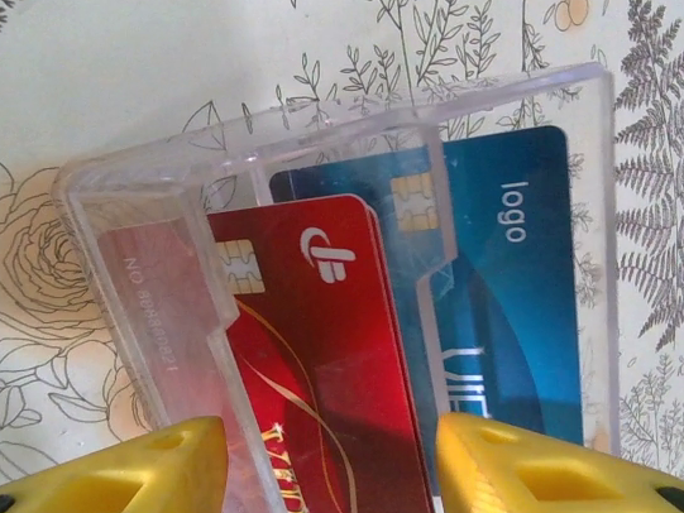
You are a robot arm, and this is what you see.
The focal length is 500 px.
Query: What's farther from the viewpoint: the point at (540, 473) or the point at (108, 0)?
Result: the point at (108, 0)
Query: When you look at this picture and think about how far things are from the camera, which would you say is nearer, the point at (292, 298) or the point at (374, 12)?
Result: the point at (292, 298)
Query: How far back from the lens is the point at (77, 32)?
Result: ~9.4 cm
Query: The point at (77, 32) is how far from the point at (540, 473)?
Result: ~11.3 cm
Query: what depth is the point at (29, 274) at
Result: ~10.0 cm
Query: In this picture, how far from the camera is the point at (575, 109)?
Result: ~16.9 cm
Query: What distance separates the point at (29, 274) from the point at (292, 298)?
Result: ~5.8 cm
